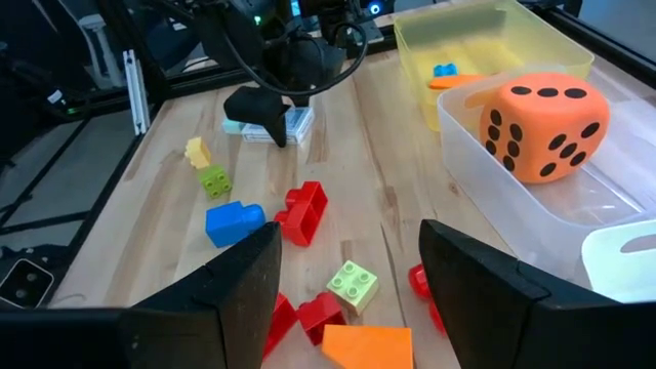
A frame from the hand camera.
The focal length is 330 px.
The vertical component of the orange dotted die at x=545, y=117's offset from the gripper axis, in the wrist image, is 0.4 inches up.
With respect to the gripper tips, the lateral displacement of the orange dotted die at x=545, y=117 is 7.0 inches right.
In the gripper's camera frame, the direction toward the orange block at x=363, y=347 is down.
The approach depth from the fingertips to the orange dotted die at x=545, y=117 is about 7.5 inches.
For alignment with the orange block at x=363, y=347, the direction of travel is right.
